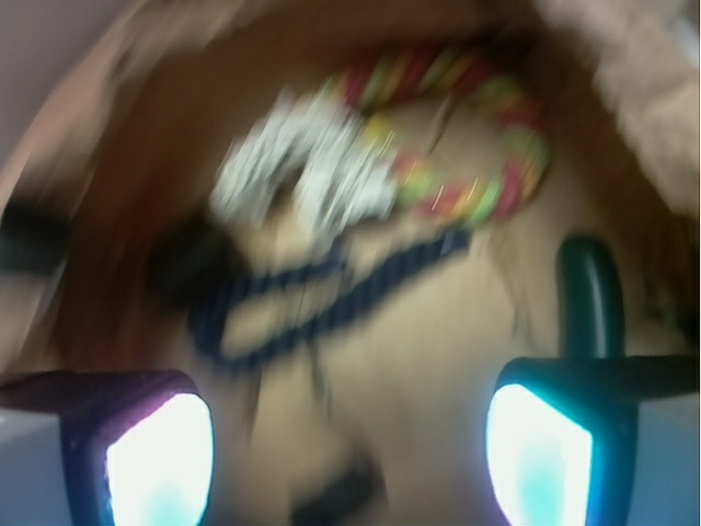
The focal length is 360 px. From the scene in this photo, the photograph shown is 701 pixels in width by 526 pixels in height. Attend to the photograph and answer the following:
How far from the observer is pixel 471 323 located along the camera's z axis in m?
0.175

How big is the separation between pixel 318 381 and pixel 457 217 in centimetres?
10.7

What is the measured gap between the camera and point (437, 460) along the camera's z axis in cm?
16.6

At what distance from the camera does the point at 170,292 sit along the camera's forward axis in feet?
0.601

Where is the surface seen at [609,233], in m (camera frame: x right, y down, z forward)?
(0.131, -0.016, 0.164)

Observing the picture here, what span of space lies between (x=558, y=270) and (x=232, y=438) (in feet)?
0.591

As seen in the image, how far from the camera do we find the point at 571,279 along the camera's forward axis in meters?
0.160

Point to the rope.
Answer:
(482,132)

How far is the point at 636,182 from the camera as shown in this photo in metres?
0.158

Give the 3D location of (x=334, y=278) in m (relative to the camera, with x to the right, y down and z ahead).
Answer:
(0.001, 0.005, 0.186)

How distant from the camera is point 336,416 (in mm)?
177

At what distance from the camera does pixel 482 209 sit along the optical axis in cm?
17.4

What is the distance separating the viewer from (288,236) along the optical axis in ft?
0.630

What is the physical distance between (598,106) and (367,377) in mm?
172

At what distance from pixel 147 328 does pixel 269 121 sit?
12.3 centimetres
